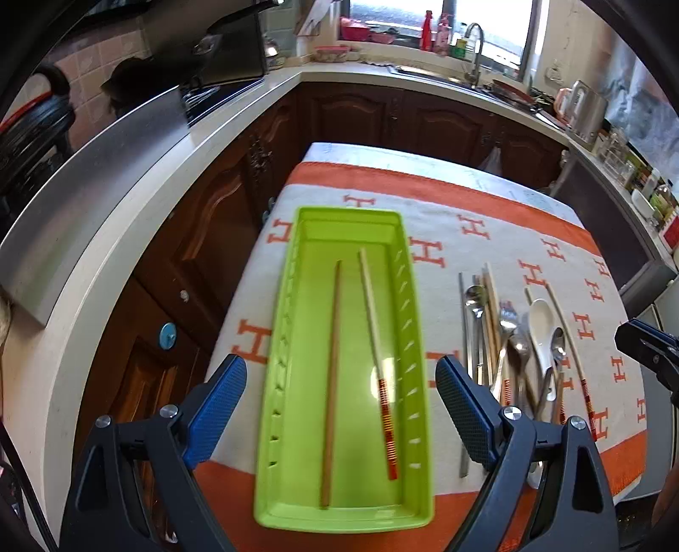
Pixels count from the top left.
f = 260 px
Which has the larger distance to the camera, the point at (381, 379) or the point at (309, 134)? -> point at (309, 134)
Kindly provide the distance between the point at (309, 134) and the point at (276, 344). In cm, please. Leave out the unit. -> 90.0
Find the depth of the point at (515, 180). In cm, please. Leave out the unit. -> 84.8
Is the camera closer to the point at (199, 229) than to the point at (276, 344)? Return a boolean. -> False
